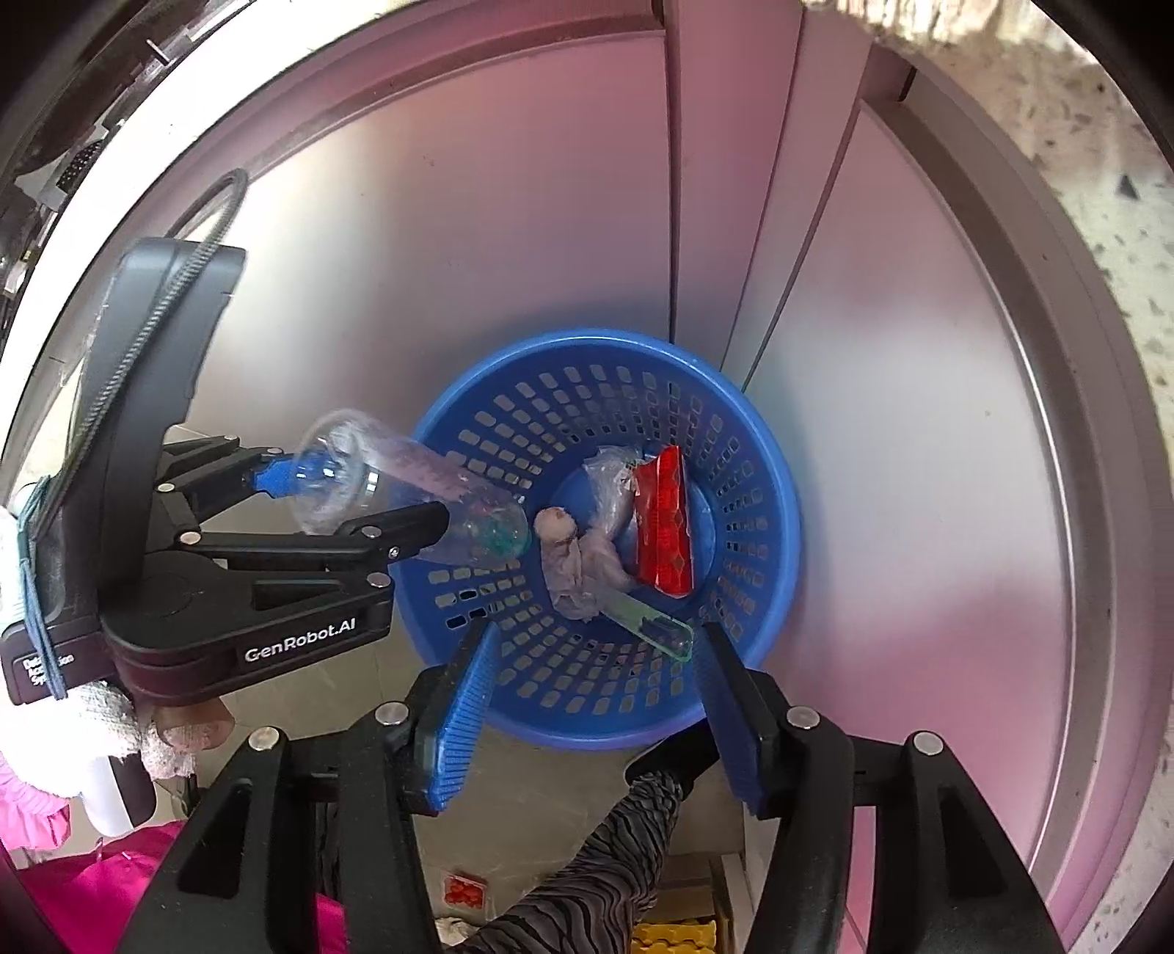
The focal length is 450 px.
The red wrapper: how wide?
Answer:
51 mm
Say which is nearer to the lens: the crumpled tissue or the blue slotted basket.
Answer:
The blue slotted basket
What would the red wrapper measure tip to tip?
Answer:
129 mm
